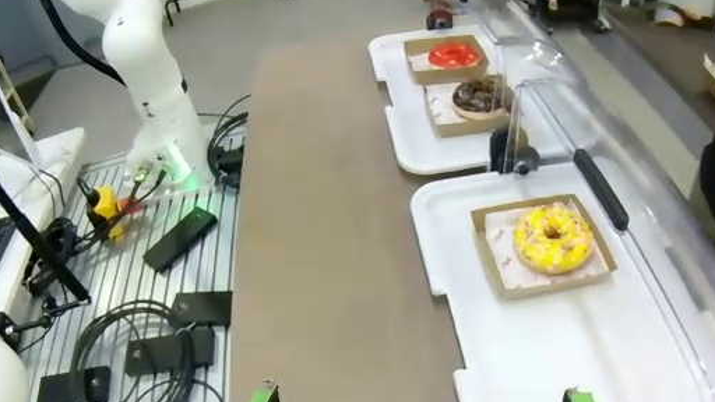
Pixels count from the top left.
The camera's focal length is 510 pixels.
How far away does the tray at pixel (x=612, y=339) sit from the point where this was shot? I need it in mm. 510
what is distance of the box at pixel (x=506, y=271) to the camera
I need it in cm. 59.0
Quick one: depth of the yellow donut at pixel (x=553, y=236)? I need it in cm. 59.7
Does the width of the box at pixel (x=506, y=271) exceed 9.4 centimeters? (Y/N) Y
